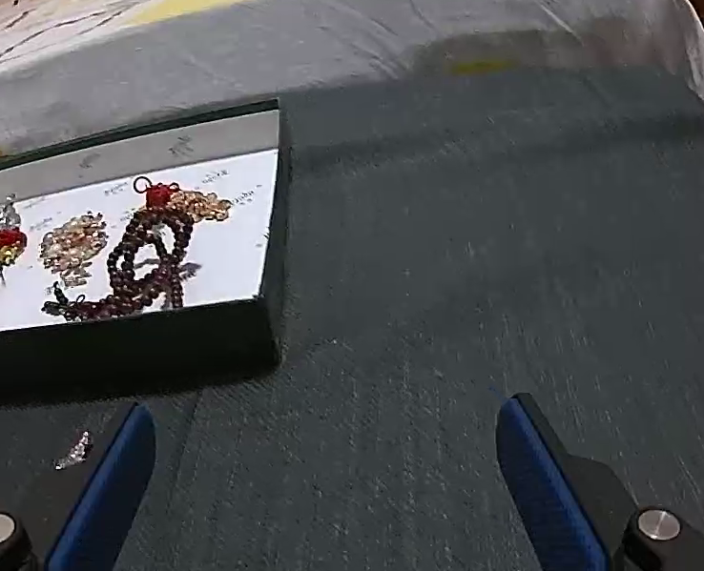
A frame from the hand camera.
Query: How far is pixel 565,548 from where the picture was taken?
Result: About 7.9 centimetres from the camera.
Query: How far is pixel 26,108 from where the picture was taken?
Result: About 56.6 centimetres from the camera.
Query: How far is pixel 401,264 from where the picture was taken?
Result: About 27.3 centimetres from the camera.
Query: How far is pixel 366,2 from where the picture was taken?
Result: About 52.1 centimetres from the camera.
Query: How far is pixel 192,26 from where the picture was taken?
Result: About 53.4 centimetres from the camera.
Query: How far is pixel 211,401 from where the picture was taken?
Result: About 22.1 centimetres from the camera.
